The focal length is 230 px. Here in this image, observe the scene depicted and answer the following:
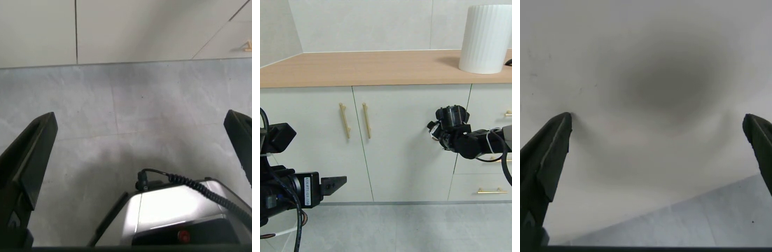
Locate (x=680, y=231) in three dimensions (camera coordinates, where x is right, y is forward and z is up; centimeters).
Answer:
(11.0, 72.7, -33.4)

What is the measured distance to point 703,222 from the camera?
698mm

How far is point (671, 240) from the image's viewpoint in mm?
729

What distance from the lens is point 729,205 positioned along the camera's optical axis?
66.9 cm

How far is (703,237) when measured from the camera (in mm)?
685

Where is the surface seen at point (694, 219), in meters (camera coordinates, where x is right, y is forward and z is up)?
(0.151, 0.713, -0.291)

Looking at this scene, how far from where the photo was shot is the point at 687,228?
0.718 metres

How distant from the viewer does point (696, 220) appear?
2.332ft

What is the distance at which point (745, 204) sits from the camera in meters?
0.649

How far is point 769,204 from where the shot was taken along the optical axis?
618mm

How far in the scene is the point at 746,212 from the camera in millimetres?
642
